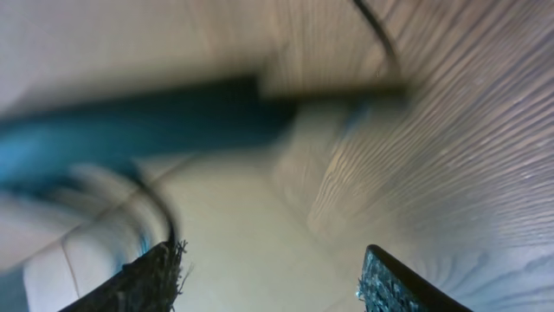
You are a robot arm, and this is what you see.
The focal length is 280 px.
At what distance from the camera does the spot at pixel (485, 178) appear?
18.2 centimeters.
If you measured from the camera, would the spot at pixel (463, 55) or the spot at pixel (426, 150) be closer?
The spot at pixel (463, 55).
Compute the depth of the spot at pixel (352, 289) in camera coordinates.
79.8 centimeters.
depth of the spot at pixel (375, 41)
18.9 centimeters.
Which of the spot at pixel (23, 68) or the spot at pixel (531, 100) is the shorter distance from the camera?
The spot at pixel (531, 100).
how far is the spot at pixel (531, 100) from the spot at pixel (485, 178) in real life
6.7 centimeters.
